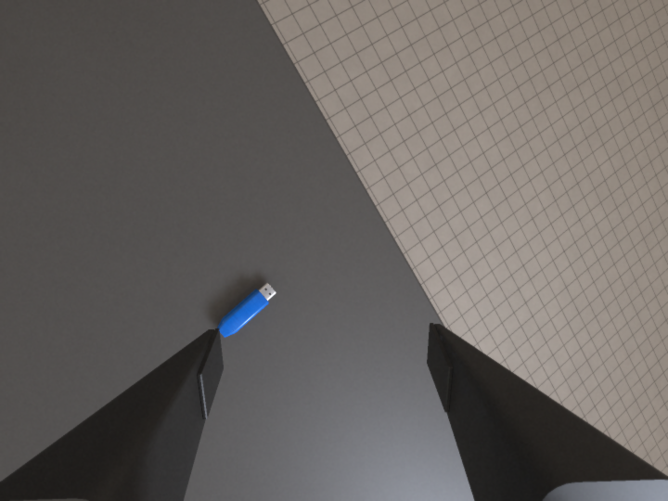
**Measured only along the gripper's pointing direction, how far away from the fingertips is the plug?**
about 8.1 centimetres

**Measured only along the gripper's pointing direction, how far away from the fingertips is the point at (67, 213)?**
about 7.9 centimetres

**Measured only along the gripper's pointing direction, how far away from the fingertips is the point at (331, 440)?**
about 7.8 centimetres

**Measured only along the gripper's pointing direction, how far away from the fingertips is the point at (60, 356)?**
about 5.5 centimetres

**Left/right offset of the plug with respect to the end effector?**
4.4 centimetres to the left

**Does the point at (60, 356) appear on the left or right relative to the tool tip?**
left

